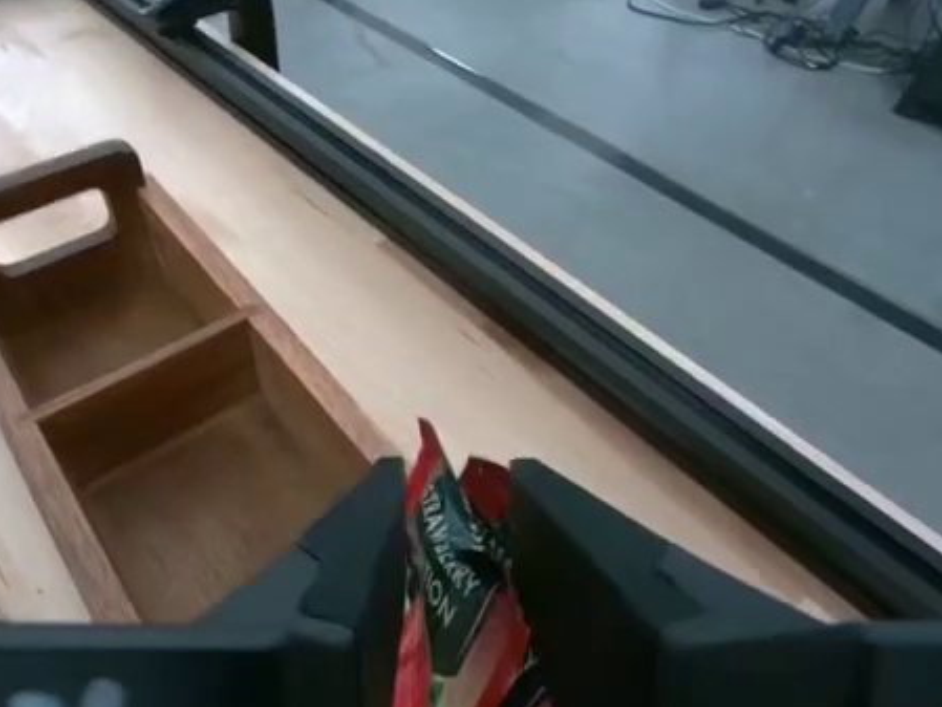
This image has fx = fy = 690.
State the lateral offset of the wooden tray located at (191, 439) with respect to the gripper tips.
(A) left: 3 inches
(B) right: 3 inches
A

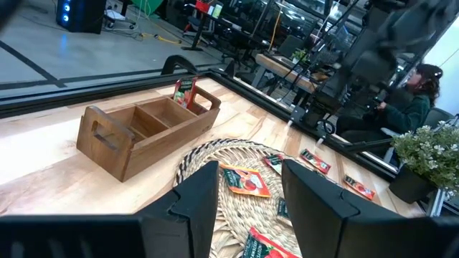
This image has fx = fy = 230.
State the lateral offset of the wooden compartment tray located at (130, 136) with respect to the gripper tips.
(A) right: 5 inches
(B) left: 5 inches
B

